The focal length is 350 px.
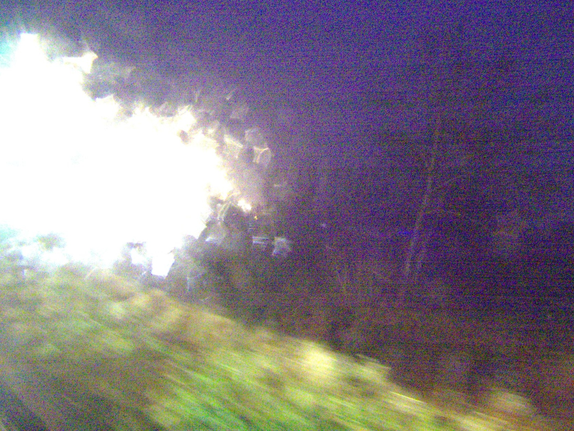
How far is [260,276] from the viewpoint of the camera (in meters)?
28.4

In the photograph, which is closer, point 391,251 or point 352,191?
point 391,251

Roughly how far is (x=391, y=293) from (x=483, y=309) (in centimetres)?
952

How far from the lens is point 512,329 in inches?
809

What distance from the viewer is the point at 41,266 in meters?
6.33

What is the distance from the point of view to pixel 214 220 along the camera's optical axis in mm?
27867

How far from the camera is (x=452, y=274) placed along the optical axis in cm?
2522

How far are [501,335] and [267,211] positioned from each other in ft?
84.3

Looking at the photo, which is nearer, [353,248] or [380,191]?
[353,248]

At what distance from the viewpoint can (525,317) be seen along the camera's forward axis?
25.4m

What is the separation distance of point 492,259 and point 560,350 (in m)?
5.70

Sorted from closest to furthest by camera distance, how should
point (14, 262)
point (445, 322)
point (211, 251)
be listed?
1. point (14, 262)
2. point (445, 322)
3. point (211, 251)

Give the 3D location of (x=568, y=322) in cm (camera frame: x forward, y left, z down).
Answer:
(2380, -1815, 669)

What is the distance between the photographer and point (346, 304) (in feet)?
74.5

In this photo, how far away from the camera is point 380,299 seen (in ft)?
77.6

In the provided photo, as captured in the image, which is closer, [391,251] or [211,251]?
[391,251]

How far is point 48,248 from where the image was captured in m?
9.96

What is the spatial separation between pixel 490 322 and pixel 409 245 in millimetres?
6396

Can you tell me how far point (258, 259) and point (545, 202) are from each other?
19.2 m

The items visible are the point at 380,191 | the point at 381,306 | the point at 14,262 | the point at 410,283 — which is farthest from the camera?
the point at 380,191

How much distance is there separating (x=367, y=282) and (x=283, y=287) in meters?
7.78

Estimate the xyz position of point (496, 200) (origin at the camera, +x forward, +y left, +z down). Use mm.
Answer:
(24710, -14081, -930)

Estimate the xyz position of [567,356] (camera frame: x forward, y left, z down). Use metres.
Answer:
(19.05, -14.51, 7.07)
